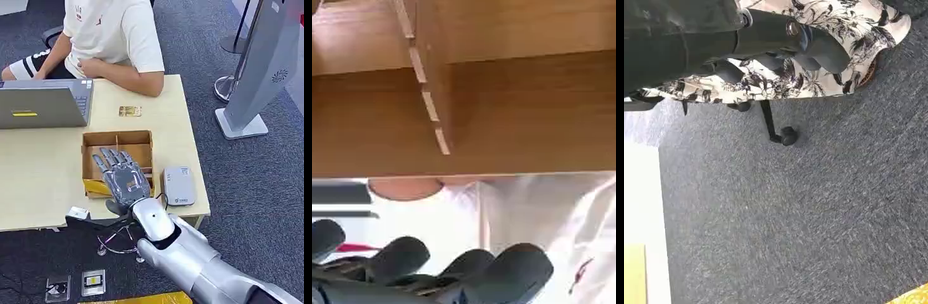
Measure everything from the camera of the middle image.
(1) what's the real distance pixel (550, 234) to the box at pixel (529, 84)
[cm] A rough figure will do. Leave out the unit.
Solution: 47
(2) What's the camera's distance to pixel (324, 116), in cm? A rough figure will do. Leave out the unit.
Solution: 30
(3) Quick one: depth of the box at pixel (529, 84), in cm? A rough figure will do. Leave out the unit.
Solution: 28
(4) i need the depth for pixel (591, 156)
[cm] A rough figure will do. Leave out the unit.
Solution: 27
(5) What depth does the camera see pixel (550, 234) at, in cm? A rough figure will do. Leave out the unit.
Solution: 72
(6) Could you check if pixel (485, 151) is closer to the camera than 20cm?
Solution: No.
